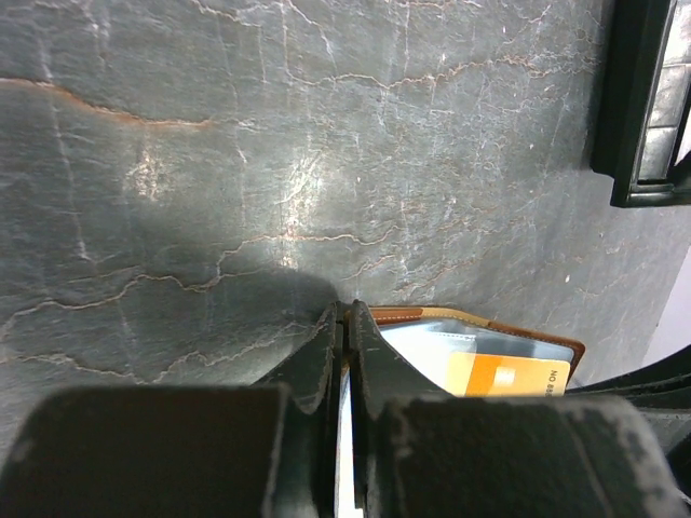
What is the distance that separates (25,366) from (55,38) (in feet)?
0.225

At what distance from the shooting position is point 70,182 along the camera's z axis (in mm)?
88

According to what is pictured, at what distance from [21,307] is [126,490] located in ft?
0.264

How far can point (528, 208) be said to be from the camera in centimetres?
23.1

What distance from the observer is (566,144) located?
0.782 ft

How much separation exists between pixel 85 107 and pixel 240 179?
3.8 centimetres

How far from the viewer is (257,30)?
10.4cm

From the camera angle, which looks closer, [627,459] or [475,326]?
[627,459]

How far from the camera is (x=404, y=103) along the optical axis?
0.145 m

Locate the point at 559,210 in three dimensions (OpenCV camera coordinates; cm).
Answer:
(12.9, -3.0, 26.0)

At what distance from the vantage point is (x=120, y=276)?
3.94 inches

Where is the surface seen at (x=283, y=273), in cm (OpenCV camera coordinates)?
(-2.1, 0.4, 13.3)

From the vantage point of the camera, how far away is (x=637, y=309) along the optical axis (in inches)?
20.13

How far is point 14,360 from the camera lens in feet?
0.298

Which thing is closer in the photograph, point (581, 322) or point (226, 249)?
point (226, 249)

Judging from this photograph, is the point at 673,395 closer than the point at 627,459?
No

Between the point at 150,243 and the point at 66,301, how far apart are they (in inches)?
0.86
